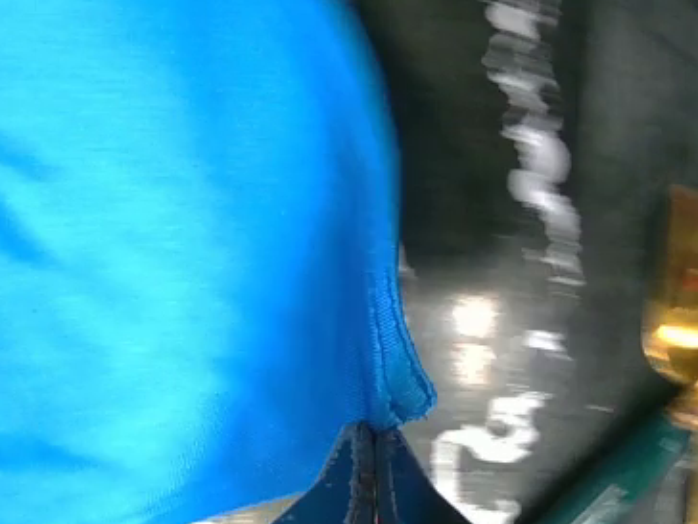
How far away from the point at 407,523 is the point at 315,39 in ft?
0.335

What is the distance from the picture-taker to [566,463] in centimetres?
18.9

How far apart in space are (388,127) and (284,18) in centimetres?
3.0

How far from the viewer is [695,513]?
0.620 feet

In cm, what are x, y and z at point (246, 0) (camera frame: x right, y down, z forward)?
(-2.0, -5.1, 15.6)

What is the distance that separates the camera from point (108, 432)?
0.633ft

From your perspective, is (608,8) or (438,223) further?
(438,223)

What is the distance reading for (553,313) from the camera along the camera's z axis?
6.85 inches

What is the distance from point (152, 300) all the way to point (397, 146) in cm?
6.9

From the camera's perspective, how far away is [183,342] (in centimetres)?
18.4

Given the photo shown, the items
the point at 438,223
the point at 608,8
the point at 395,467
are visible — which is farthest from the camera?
the point at 438,223

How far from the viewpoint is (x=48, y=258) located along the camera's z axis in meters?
0.180

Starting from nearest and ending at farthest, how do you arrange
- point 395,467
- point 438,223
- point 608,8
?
1. point 395,467
2. point 608,8
3. point 438,223

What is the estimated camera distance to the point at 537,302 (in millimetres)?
173

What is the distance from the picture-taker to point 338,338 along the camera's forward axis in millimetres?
174

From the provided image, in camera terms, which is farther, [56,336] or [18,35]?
[56,336]

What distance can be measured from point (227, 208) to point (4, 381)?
7.5cm

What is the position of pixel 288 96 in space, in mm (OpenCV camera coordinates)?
(-12, -34, 161)

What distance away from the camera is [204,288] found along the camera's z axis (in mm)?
179

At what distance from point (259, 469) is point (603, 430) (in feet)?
0.291

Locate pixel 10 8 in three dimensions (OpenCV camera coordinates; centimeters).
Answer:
(-6.9, -5.1, 16.2)

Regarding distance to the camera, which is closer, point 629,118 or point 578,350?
point 629,118

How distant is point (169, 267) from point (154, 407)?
3.8 centimetres
